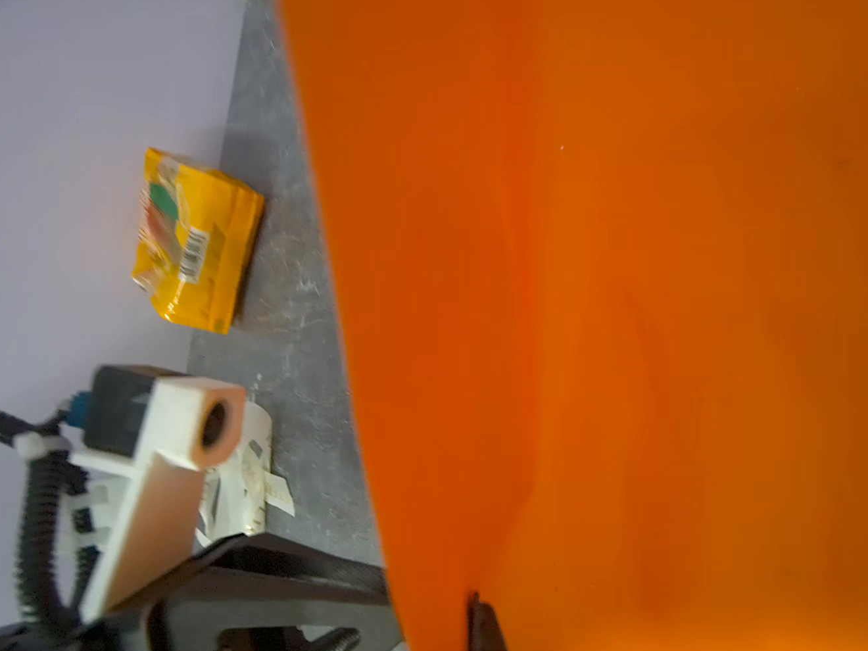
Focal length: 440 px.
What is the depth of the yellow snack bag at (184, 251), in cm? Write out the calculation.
Real span ≈ 13.3 cm
Endpoints: (166, 318), (207, 170)
Apparent span = √((207 - 166)² + (318 - 170)²) = 154 px
Depth = focal length · real span / apparent span = 440 · 13.3 / 154 = 38.0 cm
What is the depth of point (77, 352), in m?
0.49
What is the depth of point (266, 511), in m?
0.40
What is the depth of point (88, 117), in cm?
45.4
